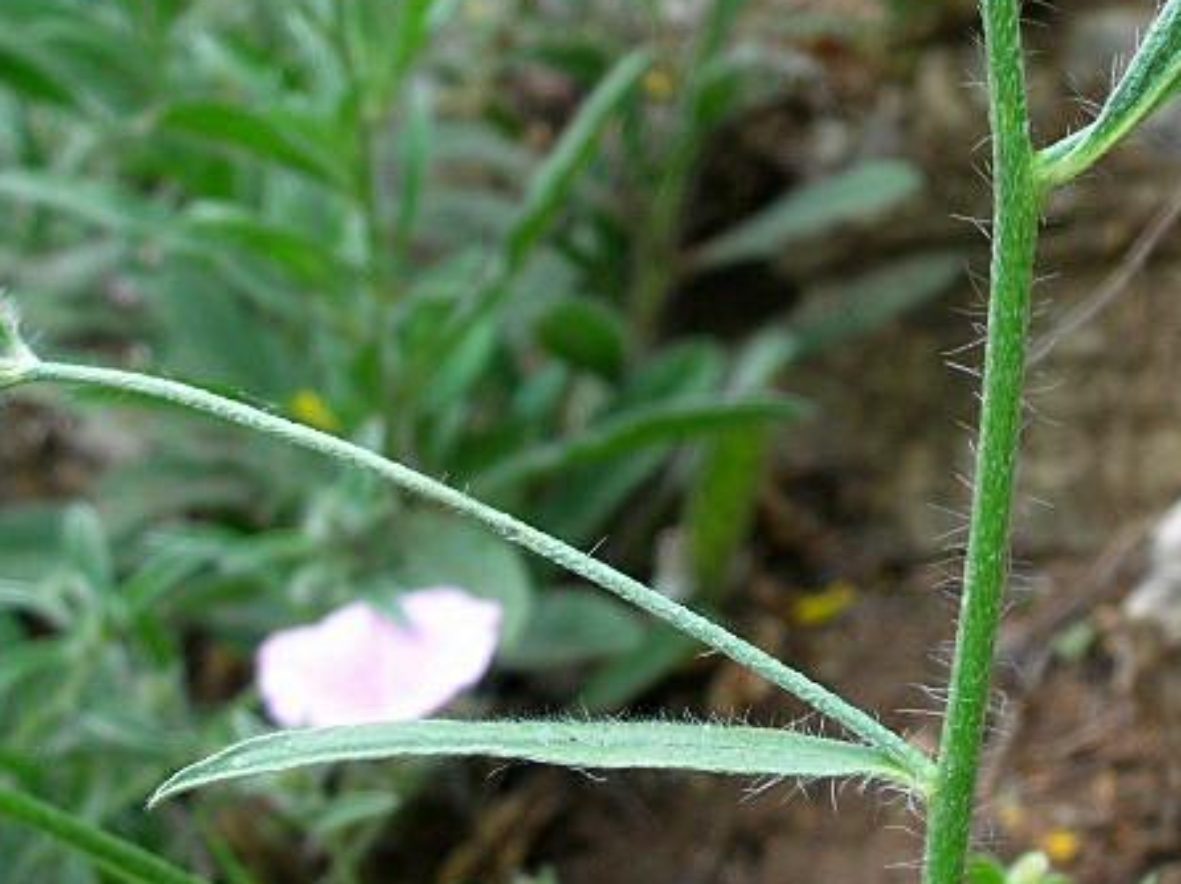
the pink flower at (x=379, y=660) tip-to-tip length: 2.4 cm
